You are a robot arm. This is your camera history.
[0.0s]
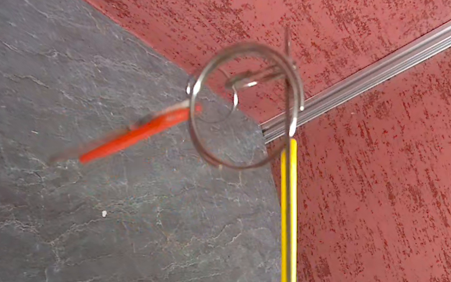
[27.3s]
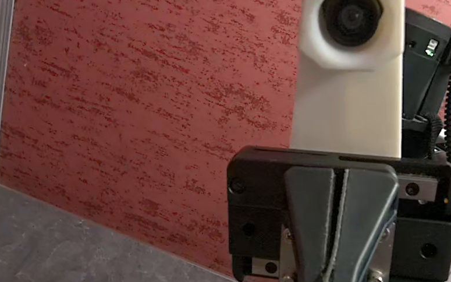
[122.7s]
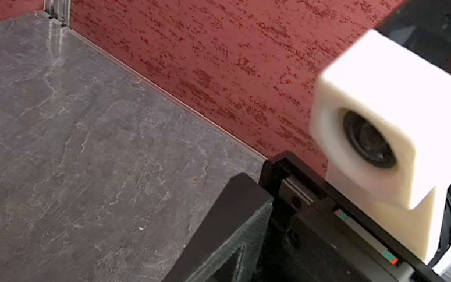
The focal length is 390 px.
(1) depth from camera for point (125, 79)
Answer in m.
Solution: 0.810 m
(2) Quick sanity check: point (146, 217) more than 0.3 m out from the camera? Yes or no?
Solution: yes
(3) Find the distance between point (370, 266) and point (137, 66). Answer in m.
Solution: 0.843 m
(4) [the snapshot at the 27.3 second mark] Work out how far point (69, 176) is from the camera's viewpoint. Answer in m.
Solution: 0.849 m
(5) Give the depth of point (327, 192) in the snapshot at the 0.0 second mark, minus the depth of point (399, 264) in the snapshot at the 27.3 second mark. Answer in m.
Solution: 0.690 m
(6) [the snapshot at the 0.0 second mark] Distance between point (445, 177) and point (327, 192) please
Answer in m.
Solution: 0.249 m
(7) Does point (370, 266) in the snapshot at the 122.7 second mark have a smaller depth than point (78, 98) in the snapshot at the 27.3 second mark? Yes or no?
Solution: yes
